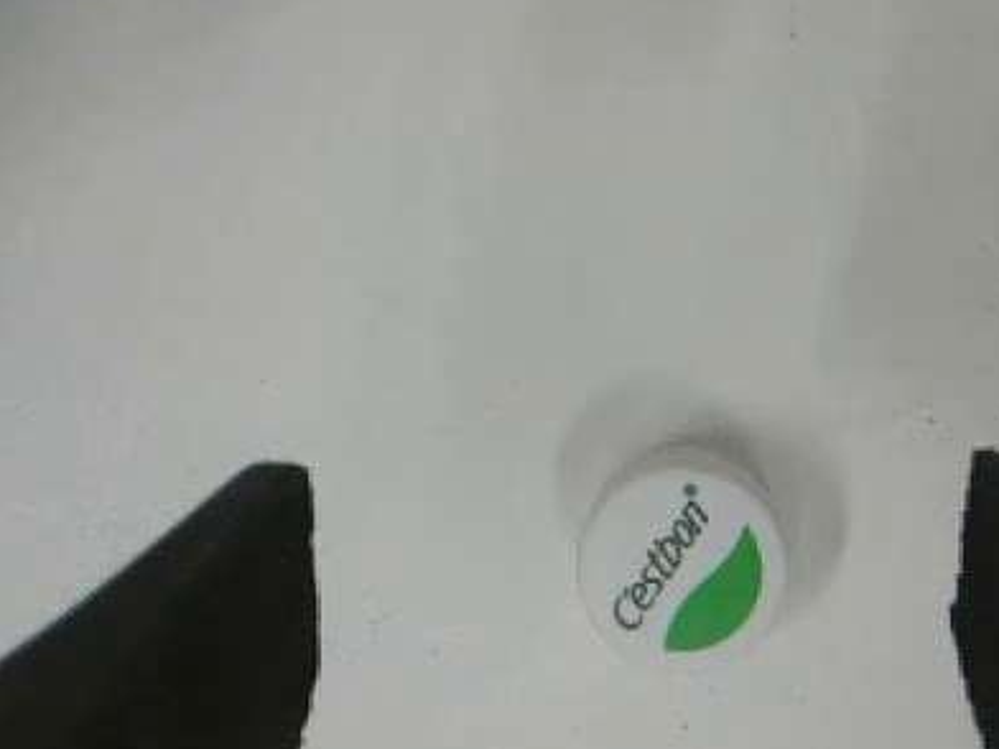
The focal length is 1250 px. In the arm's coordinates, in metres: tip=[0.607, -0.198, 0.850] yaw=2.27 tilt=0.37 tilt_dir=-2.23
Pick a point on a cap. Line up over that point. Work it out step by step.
Cap: at (633, 582)
Where the gripper would land: (666, 440)
Offset right in the picture ≈ -0.005 m
Offset up in the picture ≈ -0.018 m
Picture right, in the arm's axes = (cos(yaw), sin(yaw)) = (cos(2.27), sin(2.27)) = (-0.644, 0.765)
Picture up, in the arm's axes = (-sin(yaw), cos(yaw)) = (-0.765, -0.644)
Move = offset right × picture right + offset up × picture up = -0.005 × (-0.644, 0.765) + (-0.018) × (-0.765, -0.644) = (0.017, 0.008) m
Goal = tip + move = (0.607, -0.198) + (0.017, 0.008) = (0.624, -0.190) m
Distance to move = √(0.017² + 0.008²) = 0.019 m
Lined up to begin with (within 0.02 m)? 0.019 < 0.02, so yes
